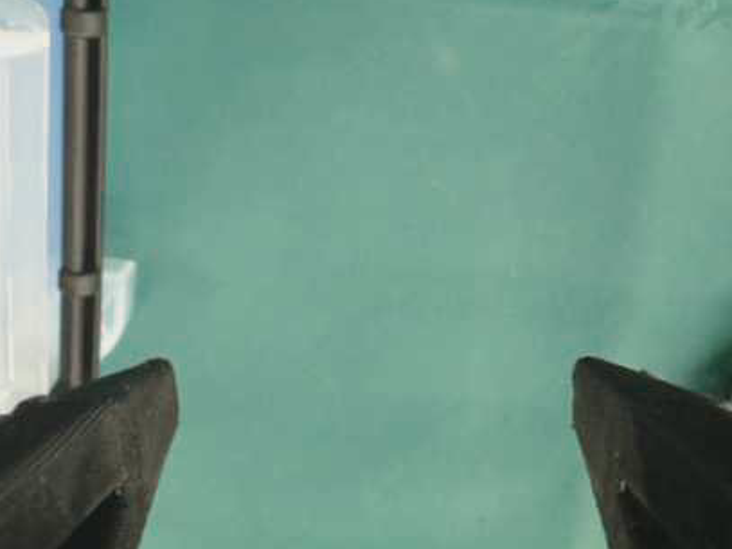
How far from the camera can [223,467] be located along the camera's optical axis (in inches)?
15.92

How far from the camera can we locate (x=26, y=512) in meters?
0.10

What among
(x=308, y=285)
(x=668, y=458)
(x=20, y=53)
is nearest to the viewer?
(x=668, y=458)

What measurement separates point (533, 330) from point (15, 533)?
11.59 inches

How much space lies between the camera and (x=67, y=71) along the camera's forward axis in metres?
0.26

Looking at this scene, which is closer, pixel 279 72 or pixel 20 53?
pixel 20 53

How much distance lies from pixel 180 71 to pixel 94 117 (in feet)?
0.33

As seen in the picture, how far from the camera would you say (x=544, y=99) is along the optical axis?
35.7cm

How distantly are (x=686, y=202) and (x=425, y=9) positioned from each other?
0.328 feet

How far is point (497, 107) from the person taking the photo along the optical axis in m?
0.36

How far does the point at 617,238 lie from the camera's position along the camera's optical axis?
37.0cm

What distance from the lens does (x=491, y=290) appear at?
37.8 cm

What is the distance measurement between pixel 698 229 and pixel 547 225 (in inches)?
1.86

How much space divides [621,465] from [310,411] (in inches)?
10.60

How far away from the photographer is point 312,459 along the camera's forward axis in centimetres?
40.2

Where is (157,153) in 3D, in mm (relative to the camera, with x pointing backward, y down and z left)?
(-368, -37, 65)

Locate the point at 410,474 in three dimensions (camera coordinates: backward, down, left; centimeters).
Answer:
(-40.2, 6.9, -1.6)

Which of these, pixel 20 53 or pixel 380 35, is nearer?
pixel 20 53

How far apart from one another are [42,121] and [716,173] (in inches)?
8.86

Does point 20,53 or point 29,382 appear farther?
point 29,382

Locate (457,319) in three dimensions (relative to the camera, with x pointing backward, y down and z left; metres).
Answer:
(-0.382, 0.015, -0.030)

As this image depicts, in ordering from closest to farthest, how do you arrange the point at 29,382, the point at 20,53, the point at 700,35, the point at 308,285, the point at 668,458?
the point at 668,458 < the point at 20,53 < the point at 29,382 < the point at 700,35 < the point at 308,285

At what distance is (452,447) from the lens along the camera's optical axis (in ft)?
1.30
